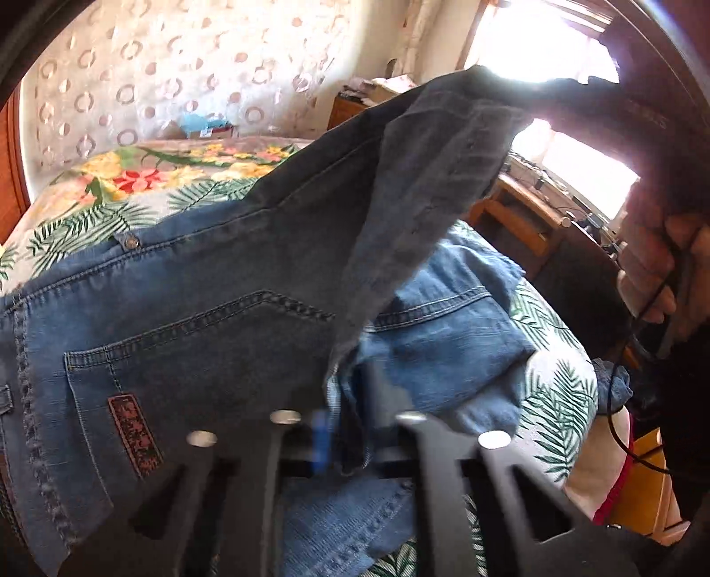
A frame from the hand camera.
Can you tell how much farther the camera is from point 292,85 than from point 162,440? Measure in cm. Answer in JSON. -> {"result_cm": 140.1}
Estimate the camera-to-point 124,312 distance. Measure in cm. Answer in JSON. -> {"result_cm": 11.4}
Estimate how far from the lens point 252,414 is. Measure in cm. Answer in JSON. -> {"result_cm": 11.7}
